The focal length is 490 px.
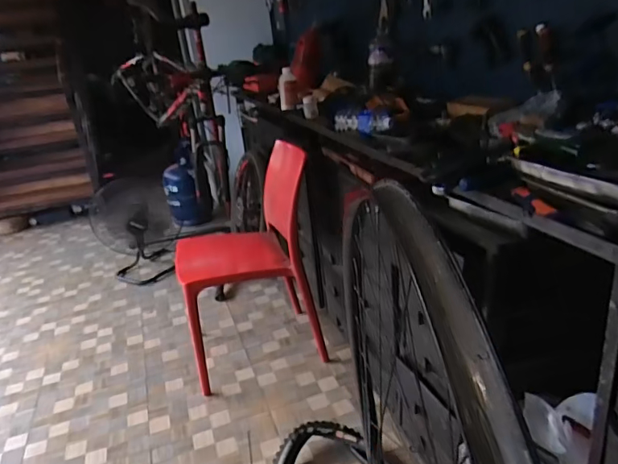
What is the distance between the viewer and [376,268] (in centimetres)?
148.7

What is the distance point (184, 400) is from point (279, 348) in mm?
432

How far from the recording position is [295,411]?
1685 mm

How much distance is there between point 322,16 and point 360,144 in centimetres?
105.3

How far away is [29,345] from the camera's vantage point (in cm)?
223.6

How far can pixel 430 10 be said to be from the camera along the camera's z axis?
1621 mm

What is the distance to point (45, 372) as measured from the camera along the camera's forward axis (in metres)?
2.036

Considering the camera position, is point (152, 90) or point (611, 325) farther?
point (152, 90)

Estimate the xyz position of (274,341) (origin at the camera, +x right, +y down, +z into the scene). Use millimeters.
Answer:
(-145, 465, 2095)

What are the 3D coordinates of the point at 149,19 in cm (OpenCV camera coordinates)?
(-74.4, -98.8, 230.3)

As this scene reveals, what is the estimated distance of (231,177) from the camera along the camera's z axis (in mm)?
2846

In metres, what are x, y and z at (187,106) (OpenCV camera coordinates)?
(-0.569, -0.588, 2.322)

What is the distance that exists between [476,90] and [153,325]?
1714 mm

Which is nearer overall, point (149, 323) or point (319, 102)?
point (319, 102)

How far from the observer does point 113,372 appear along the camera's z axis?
2013 millimetres

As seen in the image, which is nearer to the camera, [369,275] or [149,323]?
[369,275]

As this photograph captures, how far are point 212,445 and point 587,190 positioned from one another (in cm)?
134.6

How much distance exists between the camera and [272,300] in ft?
7.948

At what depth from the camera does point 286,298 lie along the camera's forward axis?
2407mm

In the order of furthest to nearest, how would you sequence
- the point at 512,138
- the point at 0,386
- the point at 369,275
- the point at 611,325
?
the point at 0,386, the point at 369,275, the point at 512,138, the point at 611,325

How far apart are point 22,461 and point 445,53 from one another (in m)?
1.907

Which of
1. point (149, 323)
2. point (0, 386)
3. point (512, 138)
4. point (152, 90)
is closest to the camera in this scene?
point (512, 138)

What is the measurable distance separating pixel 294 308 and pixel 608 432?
165.3 centimetres
